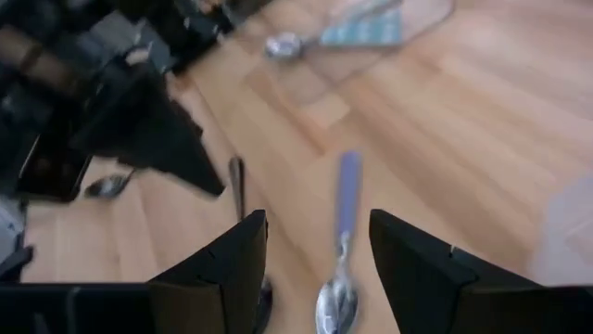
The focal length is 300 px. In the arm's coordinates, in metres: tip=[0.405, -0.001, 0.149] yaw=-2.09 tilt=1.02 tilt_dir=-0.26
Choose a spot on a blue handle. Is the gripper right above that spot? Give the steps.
Blue handle: pixel (350, 163)
Where the gripper would land: (386, 302)
Gap right in the image: about -0.012 m
Gap up in the image: about 0.130 m
Image right, in the arm's axes = (cos(yaw), sin(yaw)) = (cos(-2.09), sin(-2.09)) = (-0.496, -0.868)
Image up, in the arm's axes = (-sin(yaw), cos(yaw)) = (0.868, -0.496)
Move = gap right * image right + gap up * image up = -0.012 * (-0.496, -0.868) + 0.130 * (0.868, -0.496) = (0.119, -0.054) m
Goal = tip + move = (0.405, -0.001) + (0.119, -0.054) = (0.524, -0.055) m
Distance to move = sqrt(0.119^2 + (-0.054)^2) = 0.131 m
Lined up (within 0.02 m)? 0.131 >= 0.02, so no
